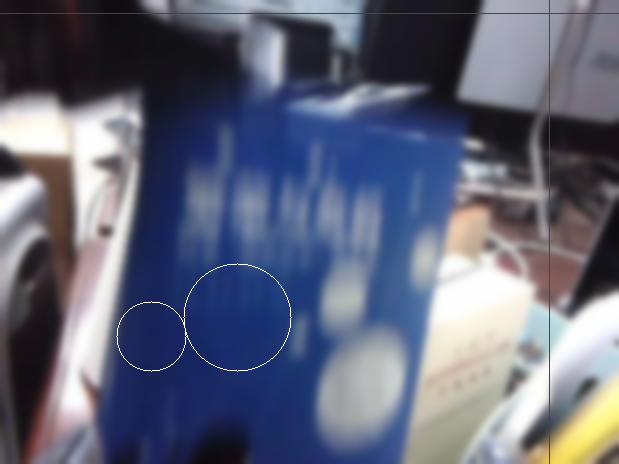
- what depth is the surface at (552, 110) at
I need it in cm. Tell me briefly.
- It's about 108.0 centimeters away.
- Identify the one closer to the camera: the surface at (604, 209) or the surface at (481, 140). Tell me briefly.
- The surface at (481, 140) is closer to the camera.
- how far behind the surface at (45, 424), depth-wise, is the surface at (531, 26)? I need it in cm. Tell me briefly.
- 49.7 centimeters behind.
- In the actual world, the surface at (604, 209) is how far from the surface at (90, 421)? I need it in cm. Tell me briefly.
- My estimate is 125.0 centimeters.
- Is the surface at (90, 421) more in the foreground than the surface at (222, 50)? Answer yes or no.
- No.
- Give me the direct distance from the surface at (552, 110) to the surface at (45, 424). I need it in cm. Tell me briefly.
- I'd say 102.1 centimeters.
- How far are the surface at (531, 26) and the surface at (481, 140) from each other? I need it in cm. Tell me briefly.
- 22.6 centimeters
